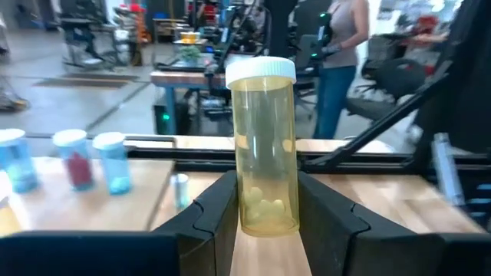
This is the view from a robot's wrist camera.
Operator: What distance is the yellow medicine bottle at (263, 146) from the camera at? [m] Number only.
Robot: 0.094
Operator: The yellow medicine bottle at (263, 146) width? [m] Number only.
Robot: 0.024
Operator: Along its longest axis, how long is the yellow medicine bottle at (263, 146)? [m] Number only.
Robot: 0.068
